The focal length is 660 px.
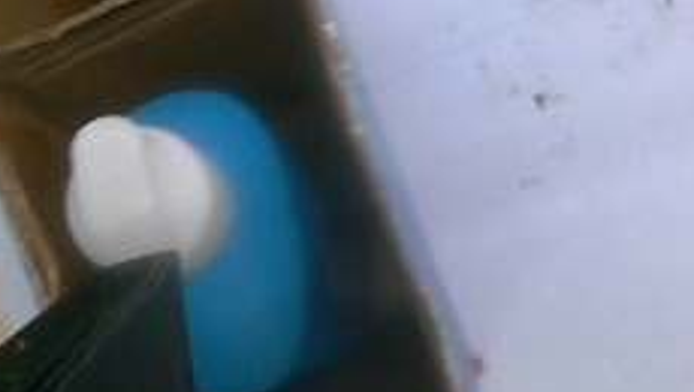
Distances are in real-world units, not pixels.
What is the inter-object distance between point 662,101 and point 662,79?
0.010 m

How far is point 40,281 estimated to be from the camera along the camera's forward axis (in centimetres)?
18.8

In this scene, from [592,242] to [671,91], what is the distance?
83mm

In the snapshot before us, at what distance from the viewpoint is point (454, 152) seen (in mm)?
328

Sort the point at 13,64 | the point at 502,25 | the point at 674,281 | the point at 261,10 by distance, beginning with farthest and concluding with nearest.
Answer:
the point at 502,25
the point at 674,281
the point at 261,10
the point at 13,64

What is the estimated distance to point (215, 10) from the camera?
0.209 m

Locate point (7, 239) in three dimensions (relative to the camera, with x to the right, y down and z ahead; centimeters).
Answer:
(-18.5, 2.5, 37.2)

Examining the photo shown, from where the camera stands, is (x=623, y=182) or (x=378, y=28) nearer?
(x=623, y=182)

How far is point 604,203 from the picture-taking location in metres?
0.313

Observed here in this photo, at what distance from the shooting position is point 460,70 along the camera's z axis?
332 mm

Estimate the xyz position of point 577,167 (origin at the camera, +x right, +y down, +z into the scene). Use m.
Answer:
(0.114, -0.014, 0.317)

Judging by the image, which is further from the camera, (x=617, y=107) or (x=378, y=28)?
(x=378, y=28)

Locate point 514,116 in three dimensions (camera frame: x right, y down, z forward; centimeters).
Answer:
(8.4, -3.9, 32.5)

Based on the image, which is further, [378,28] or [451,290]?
[378,28]

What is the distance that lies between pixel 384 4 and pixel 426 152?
0.259ft

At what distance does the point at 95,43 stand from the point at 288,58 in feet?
0.249

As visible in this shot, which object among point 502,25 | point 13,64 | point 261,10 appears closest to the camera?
point 13,64

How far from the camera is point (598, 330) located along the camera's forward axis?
0.306 m

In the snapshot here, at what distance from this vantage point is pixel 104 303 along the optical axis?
0.083 m

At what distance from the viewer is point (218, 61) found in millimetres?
240

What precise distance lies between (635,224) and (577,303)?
0.155ft

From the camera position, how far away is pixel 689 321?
0.299 metres

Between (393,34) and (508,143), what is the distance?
0.080m
